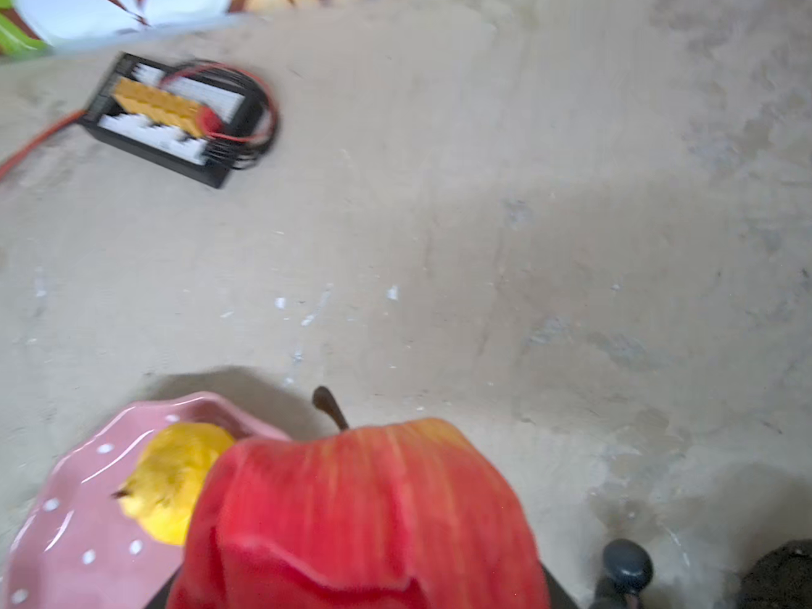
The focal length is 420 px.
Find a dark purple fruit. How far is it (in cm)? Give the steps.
Location: (626, 558)
Edges: (611, 578), (645, 550)
Span in the image = sqrt((645 - 611)^2 + (578 - 550)^2) = 44 px
Actual span ≈ 1.8 cm
Distance from the camera = focal length * actual span / span in the image = 420 * 1.8 / 44 = 17.2 cm
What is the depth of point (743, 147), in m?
0.230
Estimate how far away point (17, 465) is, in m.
0.274
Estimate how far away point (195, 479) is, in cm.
18.8
